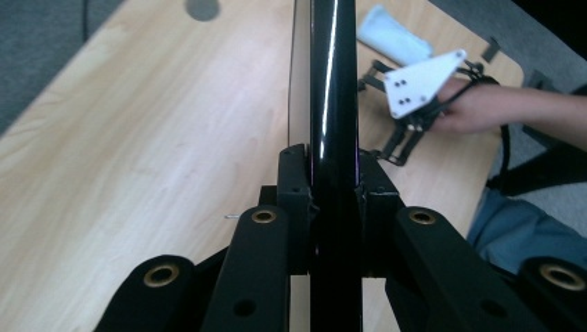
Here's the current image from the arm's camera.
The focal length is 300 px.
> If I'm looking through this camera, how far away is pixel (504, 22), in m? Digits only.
1.44
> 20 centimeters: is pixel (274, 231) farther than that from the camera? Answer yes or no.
no
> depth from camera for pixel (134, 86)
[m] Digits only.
0.39
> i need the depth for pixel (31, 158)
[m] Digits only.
0.35
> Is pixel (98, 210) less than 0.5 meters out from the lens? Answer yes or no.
yes
